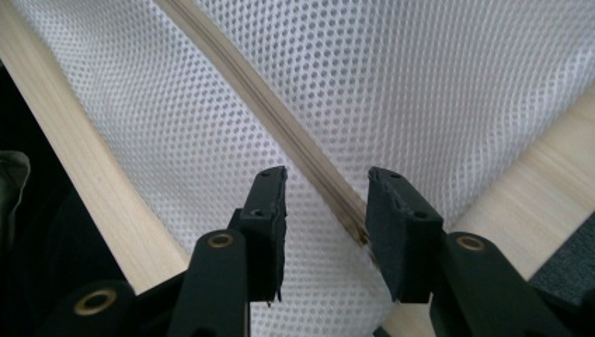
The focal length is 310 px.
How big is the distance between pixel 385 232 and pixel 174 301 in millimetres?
55

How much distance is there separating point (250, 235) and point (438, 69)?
0.387 feet

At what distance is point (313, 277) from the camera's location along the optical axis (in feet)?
0.427

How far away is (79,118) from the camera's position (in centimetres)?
22.7

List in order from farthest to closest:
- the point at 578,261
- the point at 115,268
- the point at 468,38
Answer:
the point at 578,261 → the point at 115,268 → the point at 468,38

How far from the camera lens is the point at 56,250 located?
289mm

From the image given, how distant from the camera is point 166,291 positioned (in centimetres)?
6.3

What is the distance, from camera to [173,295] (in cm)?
6.4

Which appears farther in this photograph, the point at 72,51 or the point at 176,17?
the point at 72,51

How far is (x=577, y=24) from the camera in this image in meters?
0.147

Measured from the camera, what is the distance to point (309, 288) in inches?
5.16

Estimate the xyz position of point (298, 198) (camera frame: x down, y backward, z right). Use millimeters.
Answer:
(13, -127, 0)

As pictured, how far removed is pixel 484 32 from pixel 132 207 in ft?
0.726

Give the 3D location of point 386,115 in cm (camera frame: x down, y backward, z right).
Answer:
(-2.1, -12.4, 3.6)

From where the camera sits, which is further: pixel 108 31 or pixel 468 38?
pixel 108 31

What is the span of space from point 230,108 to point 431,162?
9.6 centimetres

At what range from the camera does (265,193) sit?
0.084 meters

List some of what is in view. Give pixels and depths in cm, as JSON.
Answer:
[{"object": "zipper", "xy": [260, 106], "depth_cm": 13.8}]
